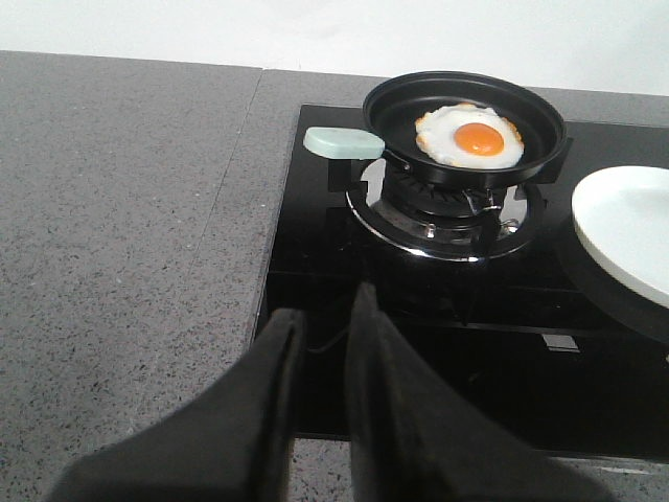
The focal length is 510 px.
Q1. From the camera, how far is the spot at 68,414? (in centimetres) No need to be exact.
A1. roughly 31 centimetres

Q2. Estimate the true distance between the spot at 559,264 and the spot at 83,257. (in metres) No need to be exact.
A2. roughly 0.38 metres

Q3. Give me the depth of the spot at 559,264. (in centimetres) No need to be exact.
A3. roughly 42 centimetres

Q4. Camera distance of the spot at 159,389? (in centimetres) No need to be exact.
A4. roughly 32 centimetres

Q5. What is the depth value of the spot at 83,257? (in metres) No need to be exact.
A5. roughly 0.41 metres

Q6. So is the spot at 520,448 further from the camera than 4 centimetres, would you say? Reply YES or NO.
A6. YES

